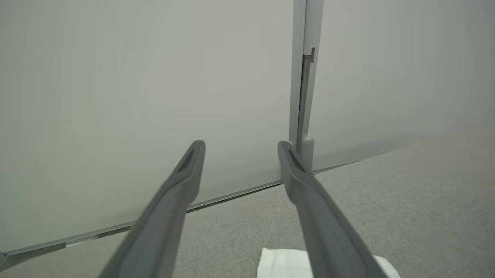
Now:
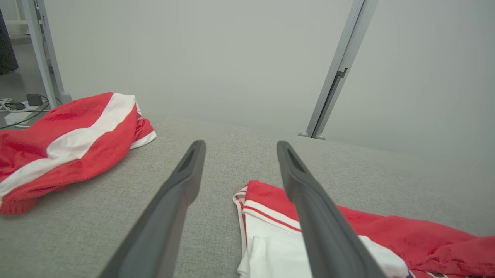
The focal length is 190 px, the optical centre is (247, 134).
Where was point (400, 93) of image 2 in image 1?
[386, 54]
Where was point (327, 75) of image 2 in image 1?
[292, 65]
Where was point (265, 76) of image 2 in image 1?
[210, 96]
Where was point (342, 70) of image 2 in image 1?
[308, 52]
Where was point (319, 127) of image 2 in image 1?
[302, 127]
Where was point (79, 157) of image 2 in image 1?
out of view
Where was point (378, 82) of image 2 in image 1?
[357, 51]
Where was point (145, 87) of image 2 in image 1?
[52, 172]
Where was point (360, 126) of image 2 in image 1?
[349, 109]
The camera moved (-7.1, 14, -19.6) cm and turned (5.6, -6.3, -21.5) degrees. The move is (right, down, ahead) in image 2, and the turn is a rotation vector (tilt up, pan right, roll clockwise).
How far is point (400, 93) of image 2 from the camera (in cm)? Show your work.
In image 1: (386, 54)
Lens distortion: small
Corrected for the turn = (386, 54) rotated by (-5.6, 6.3, 21.5) degrees = (435, 132)
Shift in y = 132 - 93 = 39 px
Pixels from centre = 132 - 134 = -2 px
Depth = (focal length * move down - pixels from centre * move ahead) / shift = (190 * 14 - (-2) * (-19.6)) / 39 = (2660 - 39.2) / 39 = 2620.8 / 39 = 67.2 cm
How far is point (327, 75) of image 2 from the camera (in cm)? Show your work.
In image 1: (292, 65)
Lens distortion: small
Corrected for the turn = (292, 65) rotated by (-5.6, 6.3, 21.5) degrees = (332, 108)
Shift in y = 108 - 75 = 33 px
Pixels from centre = 108 - 134 = -26 px
Depth = (focal length * move down - pixels from centre * move ahead) / shift = (190 * 14 - (-26) * (-19.6)) / 33 = (2660 - 509.6) / 33 = 2150.4 / 33 = 65.2 cm
